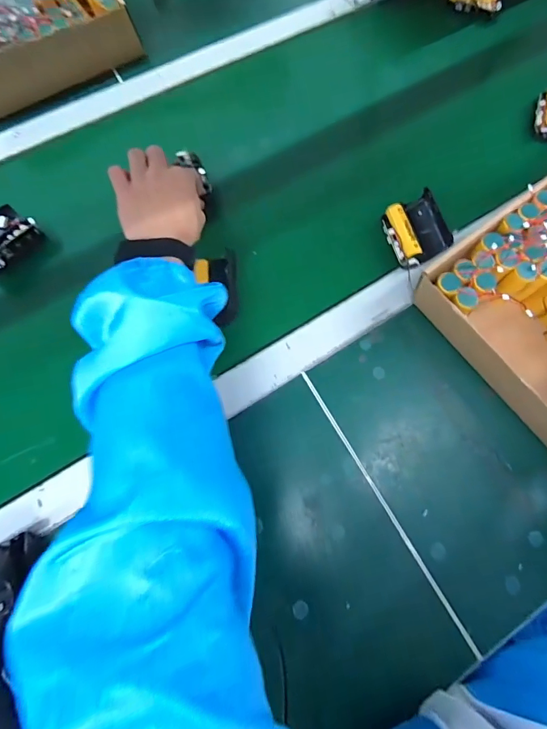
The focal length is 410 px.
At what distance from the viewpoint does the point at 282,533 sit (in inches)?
16.53

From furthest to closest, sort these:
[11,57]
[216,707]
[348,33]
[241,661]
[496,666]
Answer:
[348,33], [11,57], [496,666], [241,661], [216,707]

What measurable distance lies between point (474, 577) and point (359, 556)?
10.6cm

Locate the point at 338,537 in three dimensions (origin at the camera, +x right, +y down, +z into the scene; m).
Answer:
(0.067, 0.159, 0.417)

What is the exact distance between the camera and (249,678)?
0.858 ft

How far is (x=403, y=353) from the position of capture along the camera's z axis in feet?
1.431

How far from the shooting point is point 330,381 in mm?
444

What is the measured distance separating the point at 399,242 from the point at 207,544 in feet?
1.144

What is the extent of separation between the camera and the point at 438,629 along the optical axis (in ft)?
1.271

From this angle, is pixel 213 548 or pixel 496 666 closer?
pixel 213 548

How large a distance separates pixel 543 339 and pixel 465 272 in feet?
0.457

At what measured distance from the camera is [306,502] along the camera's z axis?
426mm

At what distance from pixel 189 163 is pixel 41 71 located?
21.2 centimetres

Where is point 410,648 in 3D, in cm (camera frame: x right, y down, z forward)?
(12.4, 24.2, 38.8)

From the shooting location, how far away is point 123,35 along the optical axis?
53.3 centimetres

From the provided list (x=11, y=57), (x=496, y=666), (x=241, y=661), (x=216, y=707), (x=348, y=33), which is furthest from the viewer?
(x=348, y=33)

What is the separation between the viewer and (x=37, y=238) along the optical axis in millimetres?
509

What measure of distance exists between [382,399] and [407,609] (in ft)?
0.607

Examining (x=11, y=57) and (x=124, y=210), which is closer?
(x=124, y=210)

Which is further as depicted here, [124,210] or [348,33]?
[348,33]

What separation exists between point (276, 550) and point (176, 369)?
21.4 cm

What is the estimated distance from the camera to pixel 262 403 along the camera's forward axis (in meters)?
0.443

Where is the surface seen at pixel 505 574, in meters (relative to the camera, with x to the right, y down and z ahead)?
(0.216, 0.189, 0.385)
